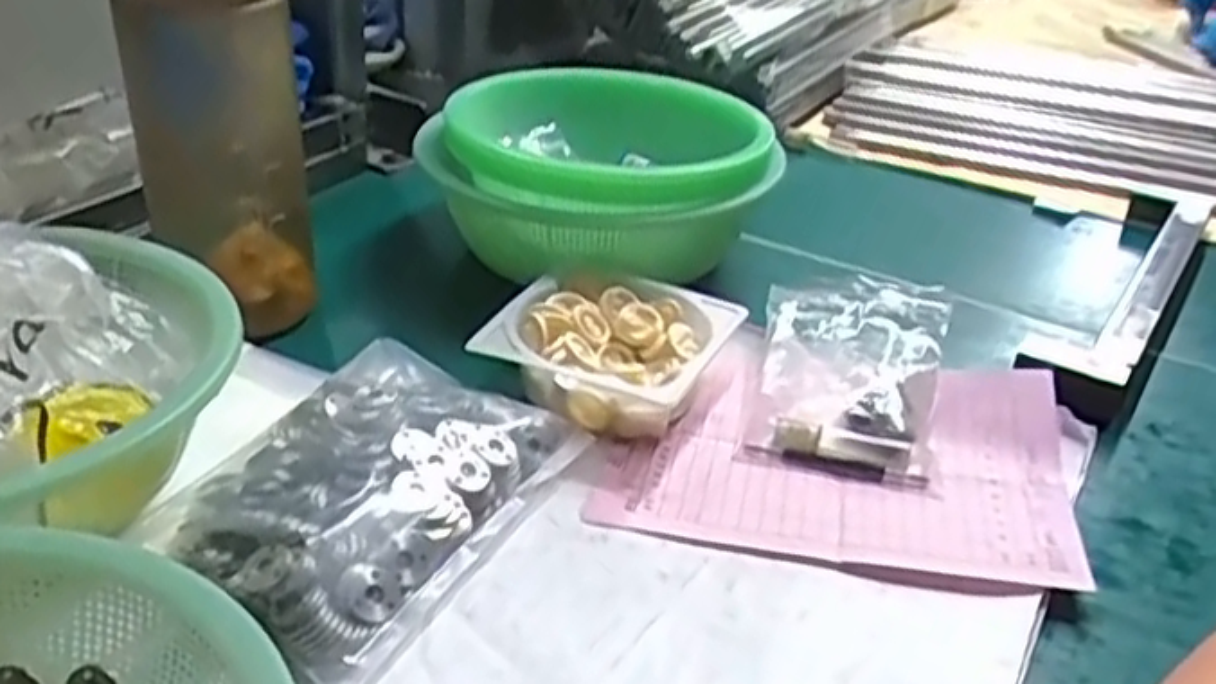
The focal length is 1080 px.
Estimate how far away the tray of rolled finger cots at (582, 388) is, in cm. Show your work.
Edge pixels: (465, 343), (726, 342)
Real size ≈ 11.2 cm
Size in the image = √((726 - 465)² + (343 - 342)²) = 261 px
Depth = focal length × real size / size in the image = 1080 × 11.2 / 261 = 46.3 cm
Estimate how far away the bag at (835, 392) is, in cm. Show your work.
Edge pixels: (864, 275), (835, 462)
Real size ≈ 8.1 cm
Size in the image = √((864 - 835)² + (462 - 275)²) = 189 px
Depth = focal length × real size / size in the image = 1080 × 8.1 / 189 = 46.3 cm
